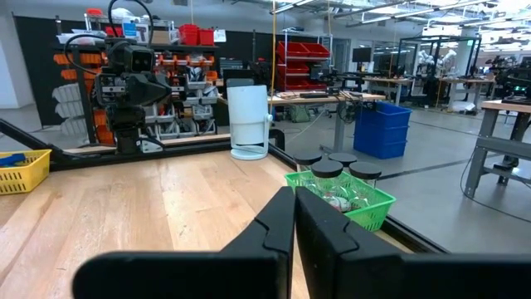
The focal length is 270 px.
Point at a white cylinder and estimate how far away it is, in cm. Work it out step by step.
Pixel: (247, 96)
Edge pixels: (246, 87), (251, 144)
Apparent size = sqrt((251 - 246)^2 + (144 - 87)^2) = 57 px
Actual size: about 14.6 cm
Depth = focal length * actual size / apparent size = 270 * 14.6 / 57 = 69.2 cm
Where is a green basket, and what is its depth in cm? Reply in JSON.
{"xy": [367, 216], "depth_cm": 38.2}
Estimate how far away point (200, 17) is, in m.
4.15
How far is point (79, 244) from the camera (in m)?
0.38
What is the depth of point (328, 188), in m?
0.40
